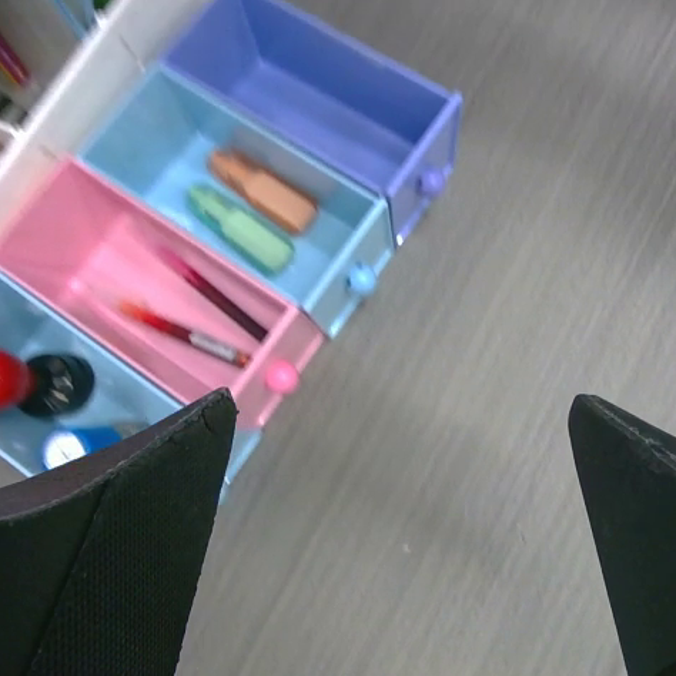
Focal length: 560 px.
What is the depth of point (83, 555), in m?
0.08
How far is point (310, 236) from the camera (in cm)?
37.5
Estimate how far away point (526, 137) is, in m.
0.39
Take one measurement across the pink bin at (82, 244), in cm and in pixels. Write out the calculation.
Real size ≈ 18.1 cm
Opposite edges: (23, 208), (291, 390)
Apparent size = √((291 − 23)² + (390 − 208)²) = 324 px
